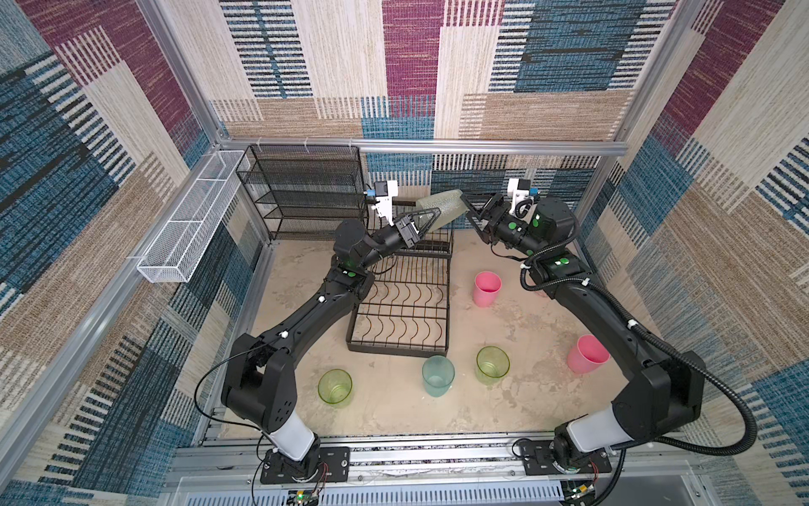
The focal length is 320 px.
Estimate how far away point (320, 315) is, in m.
0.542
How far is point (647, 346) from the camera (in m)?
0.453
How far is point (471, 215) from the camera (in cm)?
76.0
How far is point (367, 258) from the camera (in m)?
0.646
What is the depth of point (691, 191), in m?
0.744
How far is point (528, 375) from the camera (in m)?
0.885
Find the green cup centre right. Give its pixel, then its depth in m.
(493, 362), 0.897 m
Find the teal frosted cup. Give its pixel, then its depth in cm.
(439, 374), 86.2 cm
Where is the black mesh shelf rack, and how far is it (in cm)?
(303, 192), 112.8 cm
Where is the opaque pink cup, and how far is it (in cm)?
(486, 290), 94.3 cm
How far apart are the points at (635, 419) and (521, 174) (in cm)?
83.2
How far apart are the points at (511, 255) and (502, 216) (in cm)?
8.4
